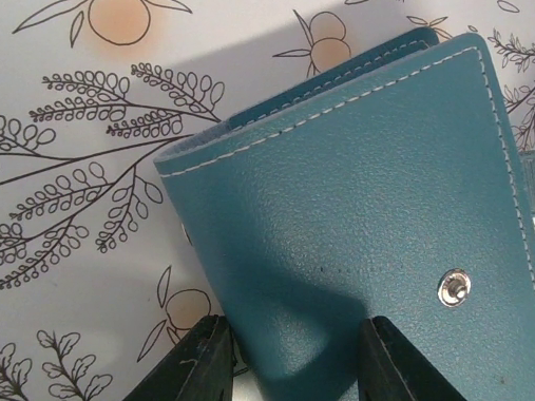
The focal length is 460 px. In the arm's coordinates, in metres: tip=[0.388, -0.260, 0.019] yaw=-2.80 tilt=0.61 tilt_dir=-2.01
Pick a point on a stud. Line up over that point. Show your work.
Stud: at (454, 288)
Going straight down, the gripper lands at: (296, 341)
Error right in the picture ≈ 0.036 m
Error up in the picture ≈ 0.008 m
Picture right, in the arm's axes = (cos(yaw), sin(yaw)) = (cos(-2.80), sin(-2.80)) = (-0.942, -0.335)
Picture up, in the arm's axes = (-sin(yaw), cos(yaw)) = (0.335, -0.942)
Move = error right × picture right + error up × picture up = 0.036 × (-0.942, -0.335) + 0.008 × (0.335, -0.942) = (-0.031, -0.020) m
Target = tip + move = (0.388, -0.260) + (-0.031, -0.020) = (0.357, -0.280) m
Distance to move = √((-0.031)² + (-0.020)²) = 0.037 m
Lined up before moving (within 0.02 m)? 0.037 ≥ 0.02, so no
